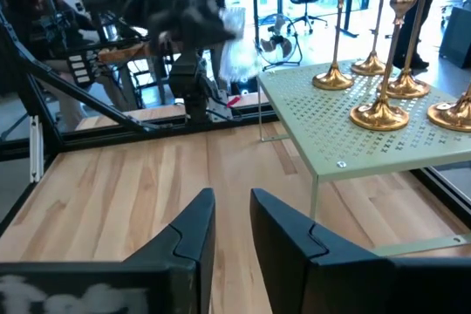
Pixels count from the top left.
Q1. Which direction, right or left, would a camera pan that heads away from the tall gold candlestick at x=461, y=116?
A1. Left.

Q2. Hit the tall gold candlestick at x=461, y=116 from its left side, as seen in the image: would it move toward the picture's middle?
A2. No.

